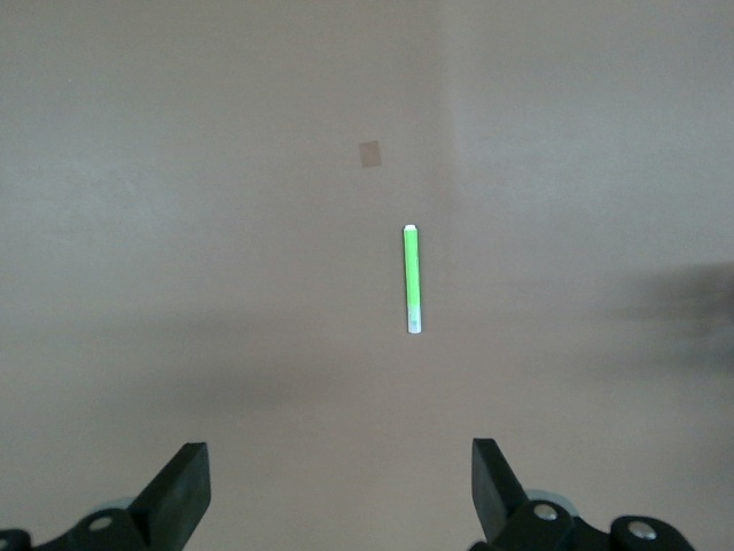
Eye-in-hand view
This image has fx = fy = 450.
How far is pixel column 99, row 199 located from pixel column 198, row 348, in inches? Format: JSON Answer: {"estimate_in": 9}
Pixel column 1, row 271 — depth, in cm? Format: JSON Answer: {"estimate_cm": 56}
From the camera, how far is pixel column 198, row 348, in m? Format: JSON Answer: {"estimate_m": 0.56}
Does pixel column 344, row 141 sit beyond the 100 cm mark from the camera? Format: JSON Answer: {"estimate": false}
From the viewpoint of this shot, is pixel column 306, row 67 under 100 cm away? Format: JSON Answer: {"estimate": true}
